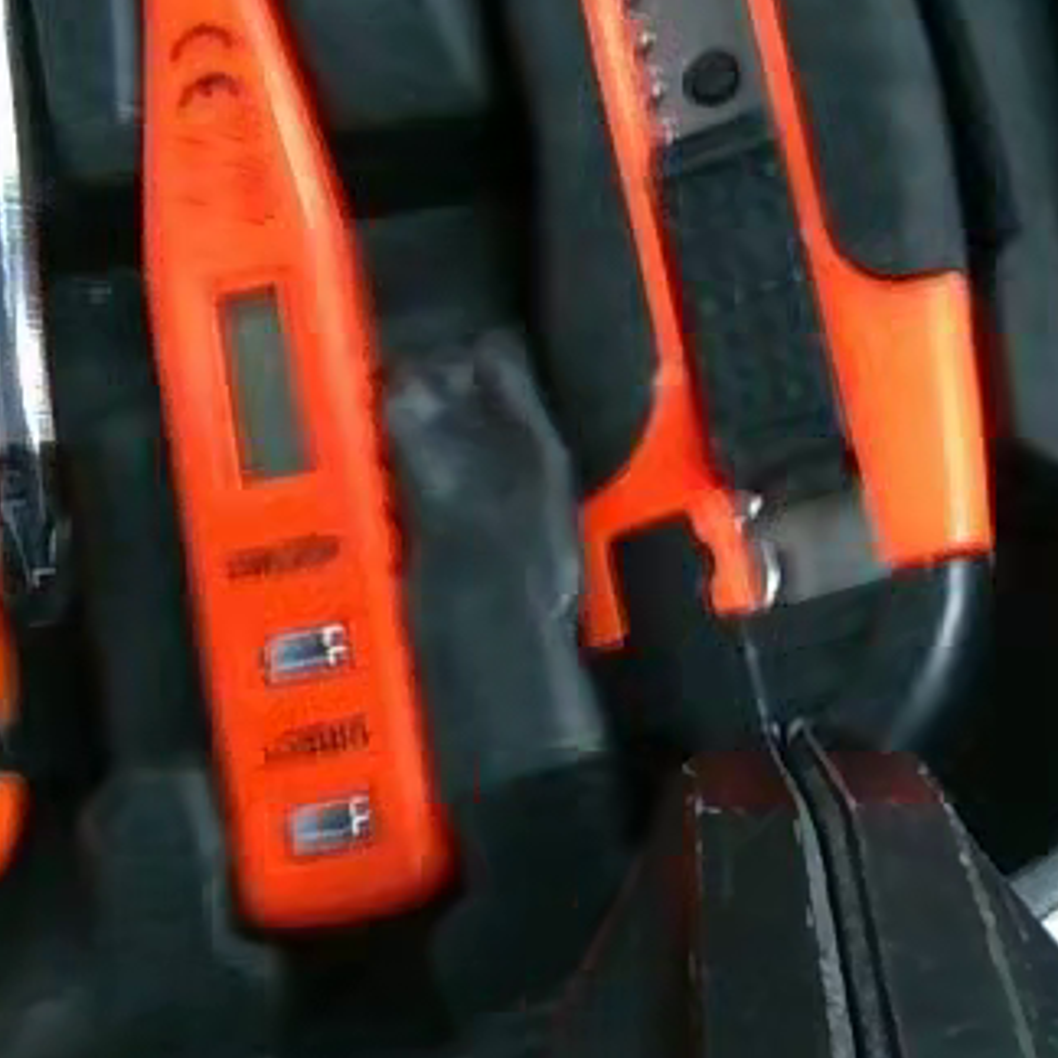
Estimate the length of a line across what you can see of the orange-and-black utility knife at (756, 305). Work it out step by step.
True span ≈ 3.7 cm
Opposite edges: (544, 330), (969, 281)
Span in the image = √((969 − 544)² + (330 − 281)²) = 428 px
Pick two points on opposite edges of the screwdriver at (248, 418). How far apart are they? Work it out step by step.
True span ≈ 1.7 cm
Opposite edges: (168, 431), (375, 400)
Span in the image = √((375 − 168)² + (431 − 400)²) = 209 px
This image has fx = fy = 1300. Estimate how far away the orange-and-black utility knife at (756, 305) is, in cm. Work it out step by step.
Distance from the camera = focal length × true span / span in the image = 1300 × 3.7 / 428 = 11.2 cm
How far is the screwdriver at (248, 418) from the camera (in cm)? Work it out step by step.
Distance from the camera = focal length × true span / span in the image = 1300 × 1.7 / 209 = 10.6 cm
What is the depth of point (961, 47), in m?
0.116
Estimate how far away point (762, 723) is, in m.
0.107
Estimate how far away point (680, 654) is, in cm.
10.8
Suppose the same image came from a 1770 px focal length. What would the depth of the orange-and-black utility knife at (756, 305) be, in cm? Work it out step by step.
Distance from the camera = focal length × true span / span in the image = 1770 × 3.7 / 428 = 15.3 cm
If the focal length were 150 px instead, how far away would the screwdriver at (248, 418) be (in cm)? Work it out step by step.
Distance from the camera = focal length × true span / span in the image = 150 × 1.7 / 209 = 1.2 cm
